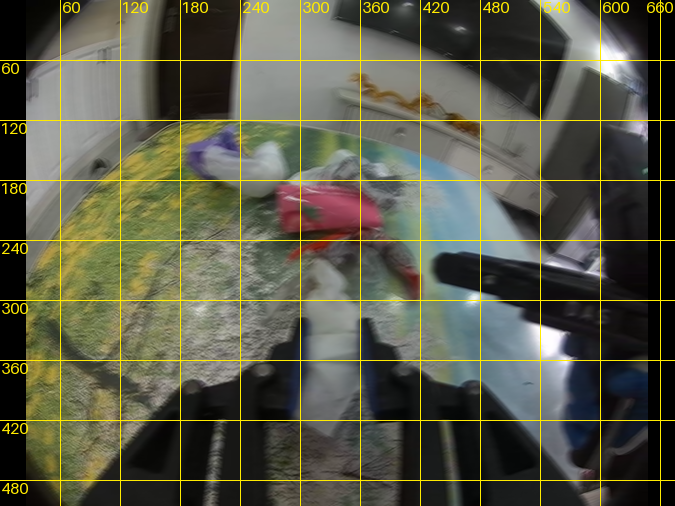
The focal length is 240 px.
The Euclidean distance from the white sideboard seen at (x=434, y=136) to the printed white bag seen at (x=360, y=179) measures 1.165 metres.
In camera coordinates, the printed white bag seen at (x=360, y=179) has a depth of 0.161 metres.
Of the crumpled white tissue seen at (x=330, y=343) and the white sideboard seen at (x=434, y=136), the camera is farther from the white sideboard.
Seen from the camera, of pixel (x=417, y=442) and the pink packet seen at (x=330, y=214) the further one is the pink packet seen at (x=330, y=214).
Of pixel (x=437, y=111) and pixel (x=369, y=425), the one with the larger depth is pixel (x=437, y=111).
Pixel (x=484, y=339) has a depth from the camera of 0.150 metres.
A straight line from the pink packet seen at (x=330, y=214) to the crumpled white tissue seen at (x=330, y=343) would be 0.088 metres long.
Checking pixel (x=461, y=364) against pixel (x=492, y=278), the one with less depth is pixel (x=492, y=278).
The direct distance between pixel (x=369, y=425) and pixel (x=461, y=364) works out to 0.077 metres.
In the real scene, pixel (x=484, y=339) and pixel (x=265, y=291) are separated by 0.163 metres, point to point.
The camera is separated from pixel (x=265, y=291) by 0.142 metres.
